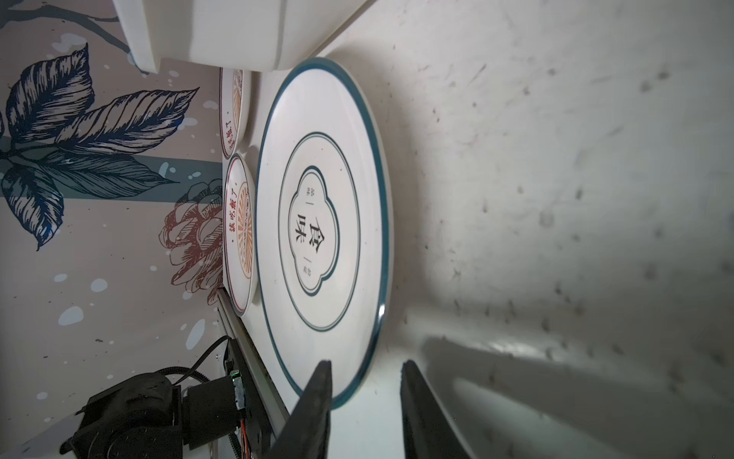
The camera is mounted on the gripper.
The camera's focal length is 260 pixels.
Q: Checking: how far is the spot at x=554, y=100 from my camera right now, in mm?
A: 61
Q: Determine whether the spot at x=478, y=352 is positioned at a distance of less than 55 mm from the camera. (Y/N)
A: N
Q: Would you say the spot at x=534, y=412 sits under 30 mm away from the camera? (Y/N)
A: N
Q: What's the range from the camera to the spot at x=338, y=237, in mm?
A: 144
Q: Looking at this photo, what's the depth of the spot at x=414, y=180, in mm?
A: 97
